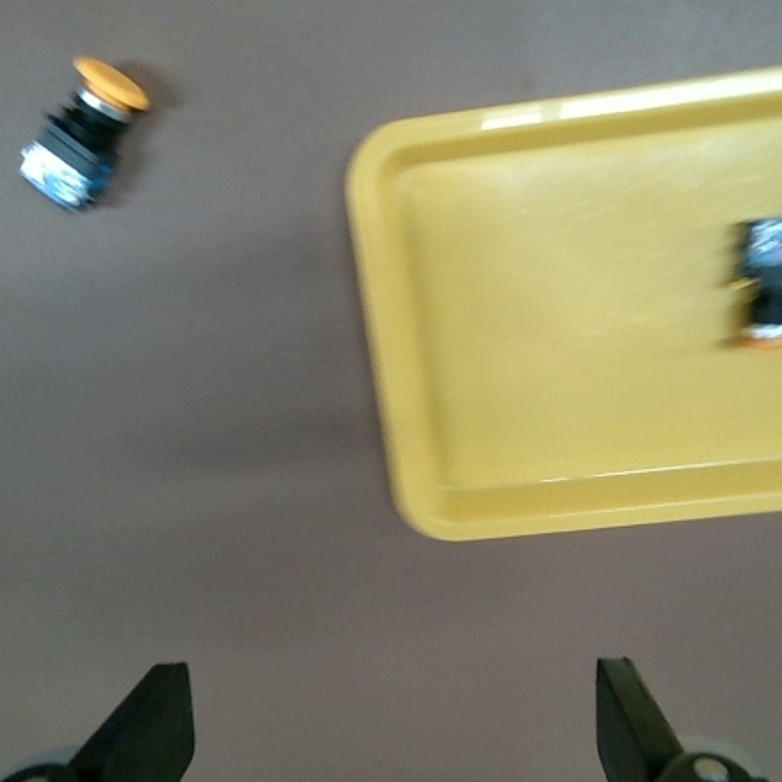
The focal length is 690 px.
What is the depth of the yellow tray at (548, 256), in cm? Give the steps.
Physical size: about 26.4 cm
Edge pixels: (647, 87), (708, 516)
Size in the image = sqrt((708 - 647)^2 + (516 - 87)^2) = 433 px
Depth = focal length * physical size / size in the image = 690 * 26.4 / 433 = 42.1 cm
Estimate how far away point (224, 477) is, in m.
0.48
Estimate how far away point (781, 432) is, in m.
0.46
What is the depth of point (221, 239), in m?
0.43
